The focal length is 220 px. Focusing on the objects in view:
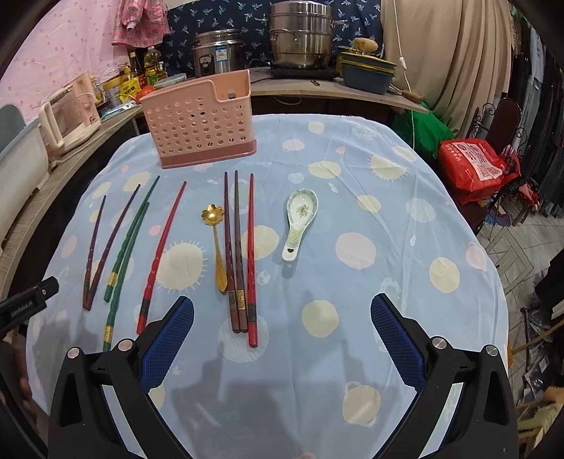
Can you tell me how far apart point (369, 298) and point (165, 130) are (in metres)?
0.39

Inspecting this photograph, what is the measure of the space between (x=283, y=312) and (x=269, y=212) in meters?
0.13

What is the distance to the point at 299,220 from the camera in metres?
0.26

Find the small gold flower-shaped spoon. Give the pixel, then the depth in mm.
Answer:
(215, 243), 243 mm

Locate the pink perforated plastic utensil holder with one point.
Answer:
[202,123]

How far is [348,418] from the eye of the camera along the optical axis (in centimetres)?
12.4

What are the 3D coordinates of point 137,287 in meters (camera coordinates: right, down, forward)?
(-0.166, 0.057, 0.204)

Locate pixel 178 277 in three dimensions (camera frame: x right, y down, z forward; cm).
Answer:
(-11.3, 4.3, 21.4)

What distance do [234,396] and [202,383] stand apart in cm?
3.0

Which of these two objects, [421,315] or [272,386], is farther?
[421,315]

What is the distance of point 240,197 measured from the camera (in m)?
0.29

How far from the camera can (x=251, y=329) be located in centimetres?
17.7

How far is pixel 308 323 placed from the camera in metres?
0.18

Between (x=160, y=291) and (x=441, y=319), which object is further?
(x=160, y=291)

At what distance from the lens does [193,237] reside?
0.814ft

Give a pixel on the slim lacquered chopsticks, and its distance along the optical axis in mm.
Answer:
(238, 247), 235 mm

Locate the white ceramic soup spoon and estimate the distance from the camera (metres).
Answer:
(299,222), 0.255 metres

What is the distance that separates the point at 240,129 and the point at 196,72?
78.5 cm

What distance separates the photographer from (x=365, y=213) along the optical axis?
26.2 cm

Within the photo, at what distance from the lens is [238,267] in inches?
8.60

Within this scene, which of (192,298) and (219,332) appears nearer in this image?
(219,332)
